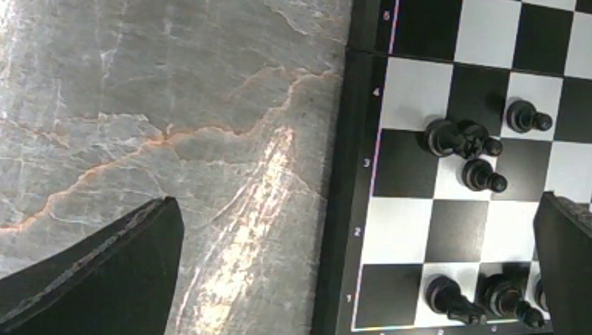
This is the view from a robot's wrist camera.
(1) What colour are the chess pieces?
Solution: Black
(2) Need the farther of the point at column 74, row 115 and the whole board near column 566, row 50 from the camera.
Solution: whole board near column 566, row 50
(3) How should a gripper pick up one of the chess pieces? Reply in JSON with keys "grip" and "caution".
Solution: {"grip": "close gently around the body of the piece", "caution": "avoid knocking the pieces close to it"}
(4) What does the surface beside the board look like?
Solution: Shiny, veined stone or marble
